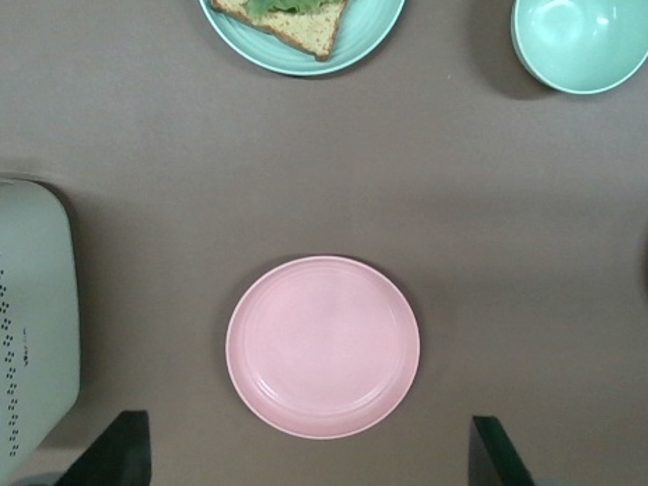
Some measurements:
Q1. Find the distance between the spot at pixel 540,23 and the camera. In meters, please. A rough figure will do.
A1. around 0.51 m

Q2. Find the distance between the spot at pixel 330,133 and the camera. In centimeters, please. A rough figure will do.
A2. around 54 cm

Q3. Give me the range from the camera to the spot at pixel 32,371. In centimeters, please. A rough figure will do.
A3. around 46 cm

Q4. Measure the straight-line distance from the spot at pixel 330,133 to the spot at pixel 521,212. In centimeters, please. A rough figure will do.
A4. around 21 cm

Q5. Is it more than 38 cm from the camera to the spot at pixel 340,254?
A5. yes

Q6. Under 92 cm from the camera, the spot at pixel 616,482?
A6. yes

